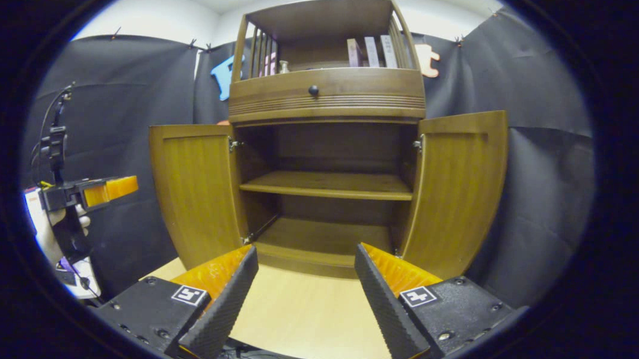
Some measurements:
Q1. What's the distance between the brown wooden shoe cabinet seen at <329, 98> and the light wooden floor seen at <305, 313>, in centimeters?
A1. 69.8 centimeters

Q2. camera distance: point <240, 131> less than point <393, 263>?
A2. No

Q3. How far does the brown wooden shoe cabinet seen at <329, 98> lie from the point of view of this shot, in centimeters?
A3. 44.5 centimeters

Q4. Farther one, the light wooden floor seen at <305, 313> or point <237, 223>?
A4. Point <237, 223>

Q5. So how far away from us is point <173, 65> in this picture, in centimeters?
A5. 65.9 centimeters

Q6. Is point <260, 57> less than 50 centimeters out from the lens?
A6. No

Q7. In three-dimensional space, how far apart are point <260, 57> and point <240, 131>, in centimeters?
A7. 41.8 centimeters

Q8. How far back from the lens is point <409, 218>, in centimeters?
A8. 50.6 centimeters

